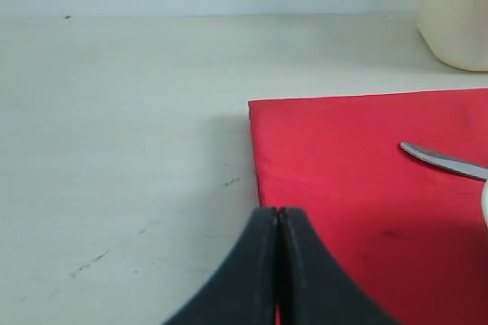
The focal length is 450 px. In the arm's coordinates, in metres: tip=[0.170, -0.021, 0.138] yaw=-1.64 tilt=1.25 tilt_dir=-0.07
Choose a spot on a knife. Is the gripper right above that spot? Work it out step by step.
Knife: at (444, 161)
Going straight down, the gripper lands: below the image
Error right in the image ≈ 0.134 m
Error up in the image ≈ 0.191 m
Image right, in the arm's axes = (cos(yaw), sin(yaw)) = (cos(-1.64), sin(-1.64)) = (-0.069, -0.998)
Image up, in the arm's axes = (-sin(yaw), cos(yaw)) = (0.998, -0.069)
Move = error right · image right + error up · image up = 0.134 · (-0.069, -0.998) + 0.191 · (0.998, -0.069) = (0.181, -0.147) m
Goal = tip + move = (0.170, -0.021) + (0.181, -0.147) = (0.351, -0.168) m
Length of the move = √(0.181² + (-0.147)²) = 0.233 m
Lined up (within 0.02 m)? 0.233 ≥ 0.02, so no
